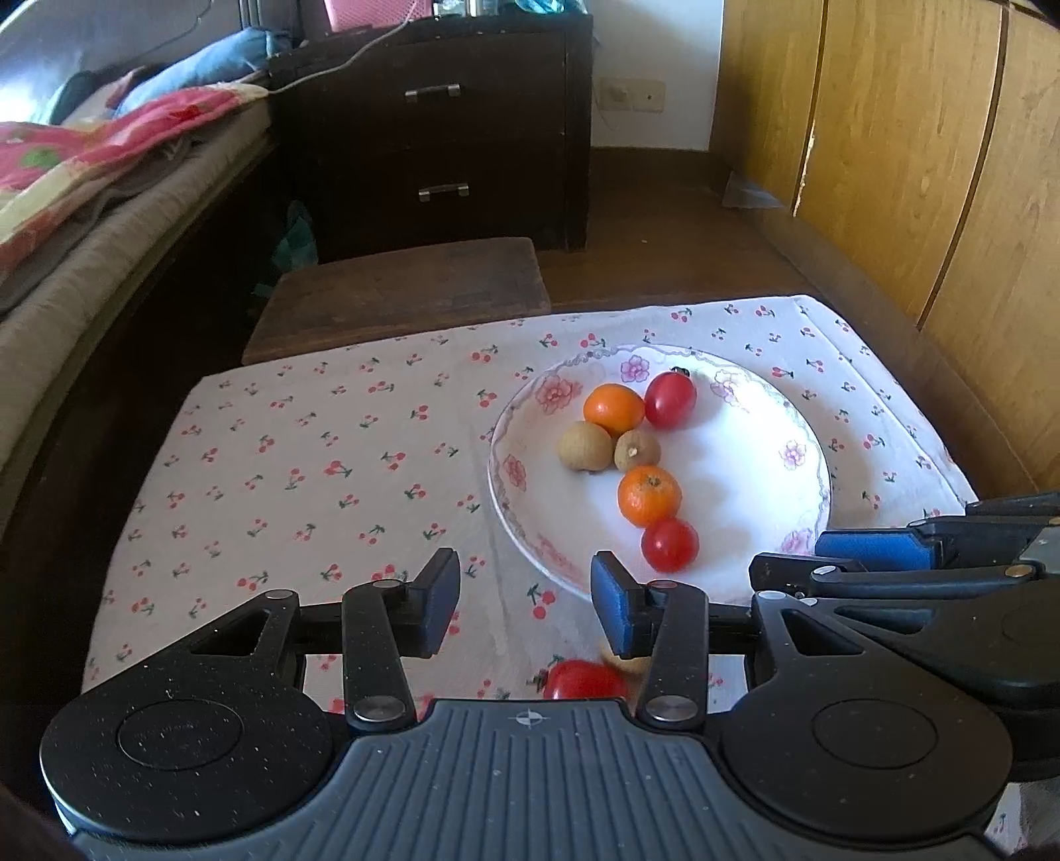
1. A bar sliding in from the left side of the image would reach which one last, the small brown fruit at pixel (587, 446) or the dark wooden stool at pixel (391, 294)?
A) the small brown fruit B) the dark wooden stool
A
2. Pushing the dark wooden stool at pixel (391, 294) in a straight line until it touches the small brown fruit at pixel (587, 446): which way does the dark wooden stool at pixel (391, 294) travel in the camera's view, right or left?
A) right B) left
A
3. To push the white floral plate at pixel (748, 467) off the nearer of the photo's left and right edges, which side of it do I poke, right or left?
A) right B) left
B
